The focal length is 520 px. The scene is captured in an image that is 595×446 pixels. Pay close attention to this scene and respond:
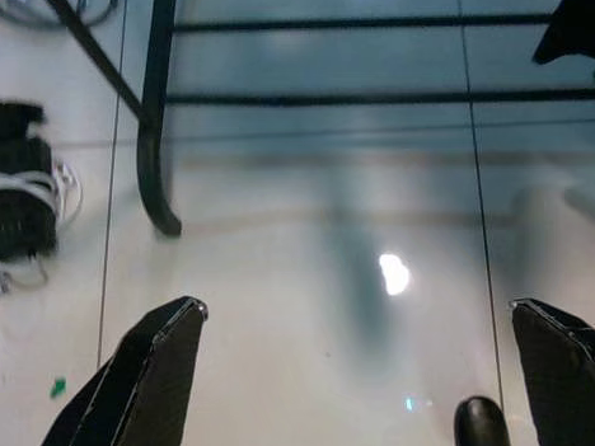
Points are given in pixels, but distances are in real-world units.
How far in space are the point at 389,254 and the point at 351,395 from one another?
7.96 inches

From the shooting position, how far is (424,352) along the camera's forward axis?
26.74 inches

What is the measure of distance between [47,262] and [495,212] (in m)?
0.661

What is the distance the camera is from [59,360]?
73.3 centimetres

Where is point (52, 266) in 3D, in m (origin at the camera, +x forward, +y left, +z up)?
(0.773, 0.362, -0.064)

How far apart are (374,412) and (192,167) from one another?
17.48 inches

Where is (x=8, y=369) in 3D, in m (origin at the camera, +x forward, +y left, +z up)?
(0.736, 0.411, -0.208)

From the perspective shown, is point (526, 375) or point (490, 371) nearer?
point (526, 375)

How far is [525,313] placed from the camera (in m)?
0.102

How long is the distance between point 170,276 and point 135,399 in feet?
2.273

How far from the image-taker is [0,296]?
2.514ft

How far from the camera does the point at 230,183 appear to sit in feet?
2.555

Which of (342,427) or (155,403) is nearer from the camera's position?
(155,403)

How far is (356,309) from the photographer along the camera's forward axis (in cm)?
70.6

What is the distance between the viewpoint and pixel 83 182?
2.640ft

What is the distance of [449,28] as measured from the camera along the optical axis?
81.2 centimetres

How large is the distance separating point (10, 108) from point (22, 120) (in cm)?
2.3

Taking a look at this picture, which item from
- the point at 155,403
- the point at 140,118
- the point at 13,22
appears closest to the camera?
the point at 155,403

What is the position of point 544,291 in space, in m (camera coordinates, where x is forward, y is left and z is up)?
(0.686, -0.341, -0.094)

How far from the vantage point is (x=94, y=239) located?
77.7 centimetres

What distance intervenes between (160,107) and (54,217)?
0.825 feet

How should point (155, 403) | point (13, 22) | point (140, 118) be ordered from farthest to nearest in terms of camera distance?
point (13, 22)
point (140, 118)
point (155, 403)

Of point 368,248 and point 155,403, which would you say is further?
point 368,248
